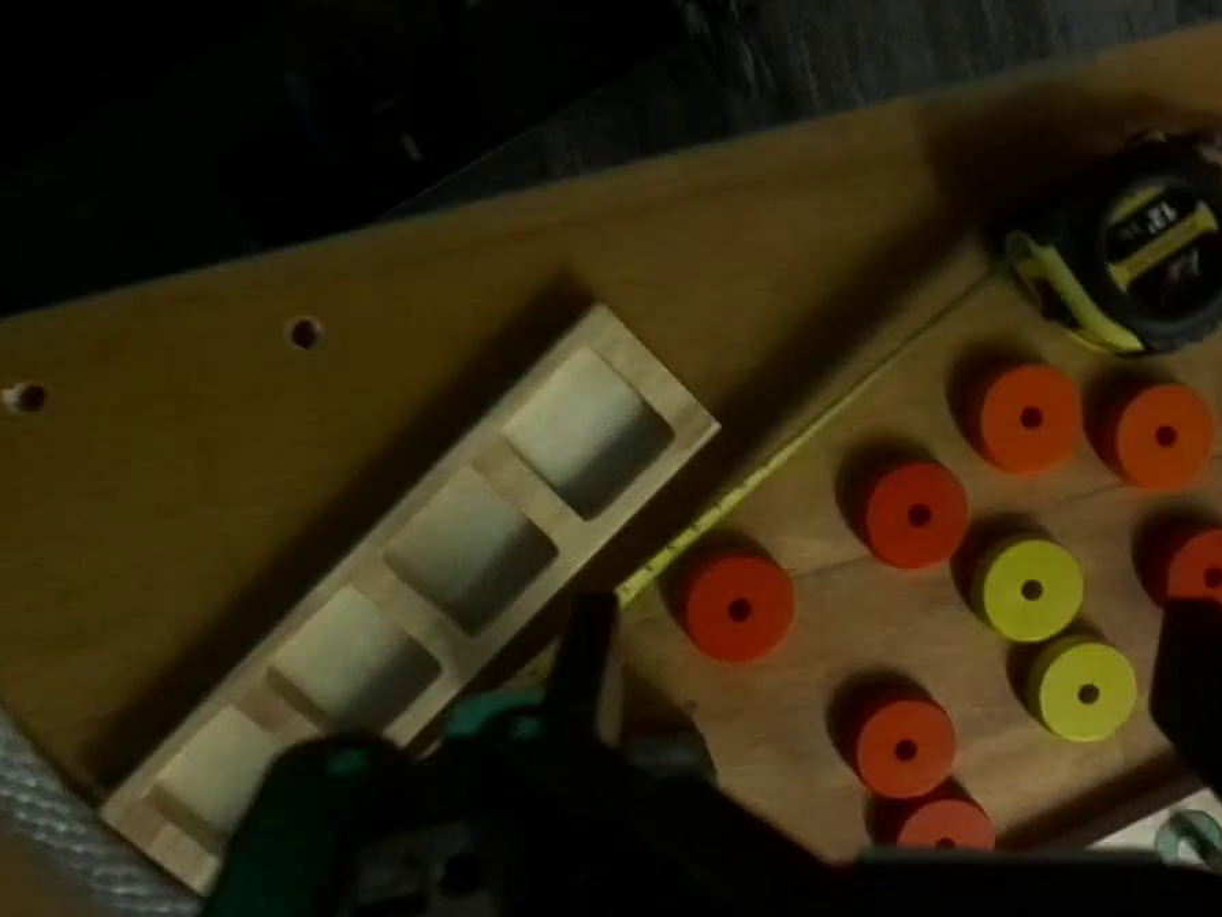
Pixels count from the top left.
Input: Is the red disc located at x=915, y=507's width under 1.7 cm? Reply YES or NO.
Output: NO.
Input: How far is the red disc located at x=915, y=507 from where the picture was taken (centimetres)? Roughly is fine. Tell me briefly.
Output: Depth: 33 cm.
